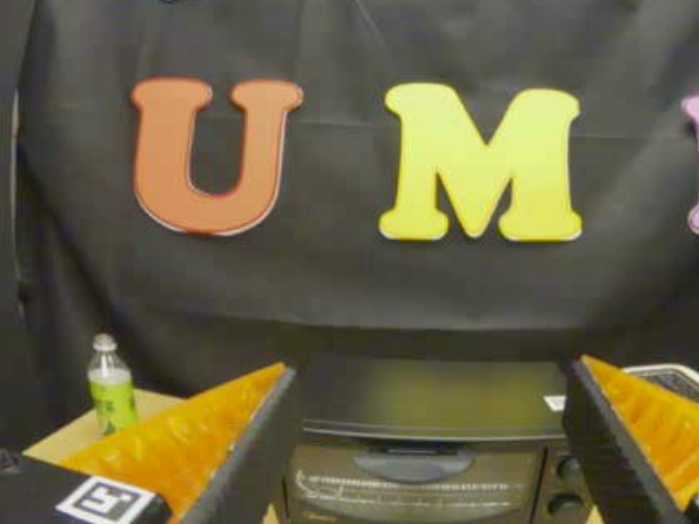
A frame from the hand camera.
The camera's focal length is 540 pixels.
Could you estimate how far the spot at column 386, row 503 is from the camera in cm?
=> 50.5 centimetres
In the actual world, the spot at column 386, row 503 is how far from the spot at column 137, row 501 in cm?
=> 49.1 centimetres
How far is the spot at column 666, row 20 from me, looking through this camera in cm?
=> 84.5 centimetres
What's the depth to the spot at column 198, row 67 in cm?
=> 90.8 centimetres
how far away is the spot at column 501, row 331 from the camera in this shot
Measure in cm.
=> 87.8 centimetres
